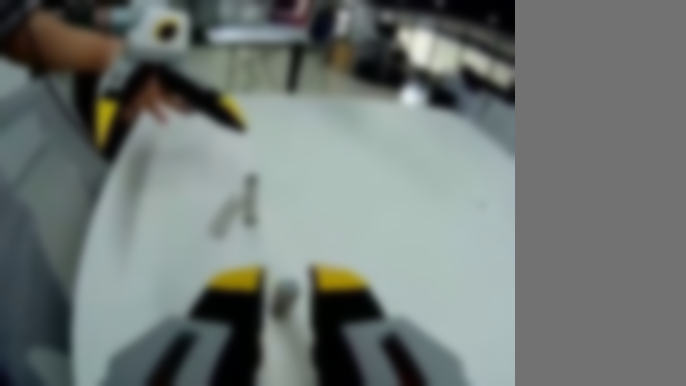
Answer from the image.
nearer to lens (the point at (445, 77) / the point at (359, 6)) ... point at (445, 77)
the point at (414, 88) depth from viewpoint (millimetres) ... 3911
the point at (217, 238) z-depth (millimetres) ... 222
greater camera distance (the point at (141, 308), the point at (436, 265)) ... point at (436, 265)
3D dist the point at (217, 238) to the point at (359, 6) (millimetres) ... 6488
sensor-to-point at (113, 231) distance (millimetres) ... 215
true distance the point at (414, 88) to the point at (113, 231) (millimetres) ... 5768
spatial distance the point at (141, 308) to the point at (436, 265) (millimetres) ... 297
